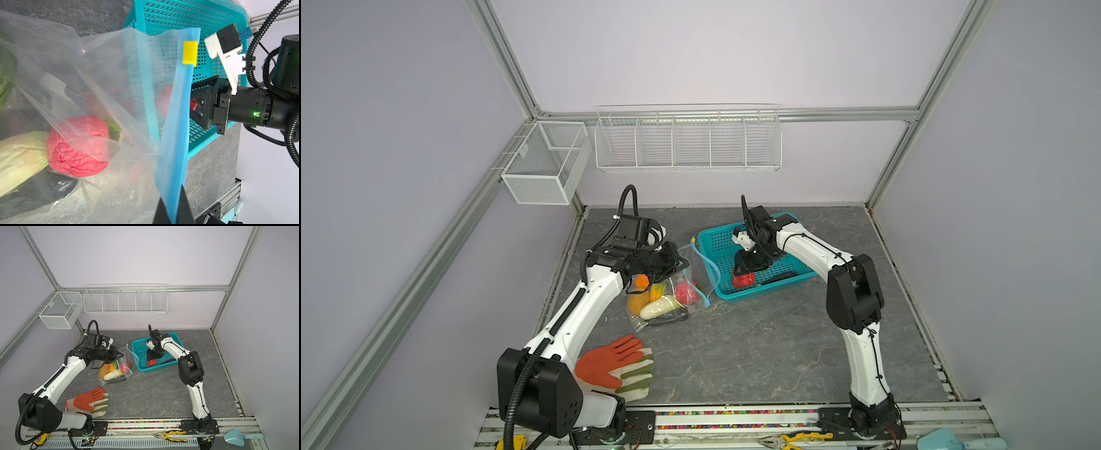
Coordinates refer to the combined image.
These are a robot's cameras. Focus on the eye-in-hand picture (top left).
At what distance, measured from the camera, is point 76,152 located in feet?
0.64

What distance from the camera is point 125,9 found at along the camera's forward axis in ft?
0.93

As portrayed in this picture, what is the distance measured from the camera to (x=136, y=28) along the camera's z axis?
0.599ft

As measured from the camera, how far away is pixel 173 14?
282mm

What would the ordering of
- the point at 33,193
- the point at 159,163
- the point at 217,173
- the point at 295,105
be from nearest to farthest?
the point at 159,163, the point at 295,105, the point at 33,193, the point at 217,173

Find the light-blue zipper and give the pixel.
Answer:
(182, 114)

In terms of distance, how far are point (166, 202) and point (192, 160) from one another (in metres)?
0.41

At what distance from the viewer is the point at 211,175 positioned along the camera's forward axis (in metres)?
0.54

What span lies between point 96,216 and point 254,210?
75.7 cm

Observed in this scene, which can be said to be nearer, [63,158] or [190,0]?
[63,158]

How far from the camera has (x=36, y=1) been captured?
0.699ft

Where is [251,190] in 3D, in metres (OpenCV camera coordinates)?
(0.488, 0.350, 0.690)

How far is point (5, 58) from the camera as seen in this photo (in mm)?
193

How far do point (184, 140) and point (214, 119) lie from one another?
0.17 meters

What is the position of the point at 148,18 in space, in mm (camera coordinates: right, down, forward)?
(0, -158, 279)

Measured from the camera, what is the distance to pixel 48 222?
0.826 ft

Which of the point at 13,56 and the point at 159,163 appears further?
the point at 13,56

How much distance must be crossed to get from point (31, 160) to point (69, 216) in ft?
0.41
